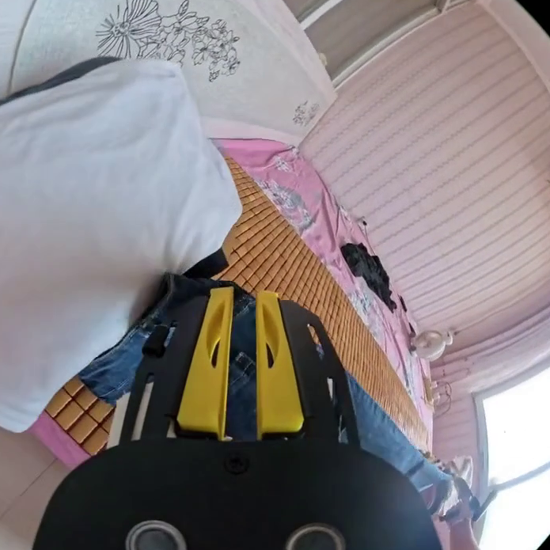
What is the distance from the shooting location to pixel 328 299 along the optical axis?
76.4cm

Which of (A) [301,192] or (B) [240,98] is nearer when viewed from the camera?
(B) [240,98]

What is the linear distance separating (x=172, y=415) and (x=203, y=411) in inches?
0.40

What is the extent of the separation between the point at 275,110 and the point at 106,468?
3.964 feet

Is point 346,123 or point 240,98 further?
point 346,123

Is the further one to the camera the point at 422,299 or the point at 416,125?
the point at 422,299

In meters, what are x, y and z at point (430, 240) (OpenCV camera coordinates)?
(1.322, -0.306, 1.648)

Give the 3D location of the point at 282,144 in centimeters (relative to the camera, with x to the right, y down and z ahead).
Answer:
(6.6, -83.3, 129.8)

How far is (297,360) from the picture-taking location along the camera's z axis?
0.081 metres

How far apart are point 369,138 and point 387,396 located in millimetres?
1689

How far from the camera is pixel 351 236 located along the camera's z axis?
1.434 m

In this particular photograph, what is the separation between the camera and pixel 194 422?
5.5cm

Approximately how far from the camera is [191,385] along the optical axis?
66mm

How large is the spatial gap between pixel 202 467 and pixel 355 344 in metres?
0.823

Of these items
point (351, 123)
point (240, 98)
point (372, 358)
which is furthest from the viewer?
point (351, 123)

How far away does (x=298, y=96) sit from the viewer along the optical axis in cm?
95.8

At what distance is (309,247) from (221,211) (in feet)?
2.304

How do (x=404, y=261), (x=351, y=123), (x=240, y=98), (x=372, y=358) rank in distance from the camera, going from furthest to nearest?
(x=404, y=261), (x=351, y=123), (x=372, y=358), (x=240, y=98)

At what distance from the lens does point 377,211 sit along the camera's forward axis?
1721 mm

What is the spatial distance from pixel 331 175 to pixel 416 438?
190.1 centimetres

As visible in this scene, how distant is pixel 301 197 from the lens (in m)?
1.115

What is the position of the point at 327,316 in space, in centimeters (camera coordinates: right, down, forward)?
(16.9, 13.2, 69.9)

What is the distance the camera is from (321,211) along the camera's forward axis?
1.226 m
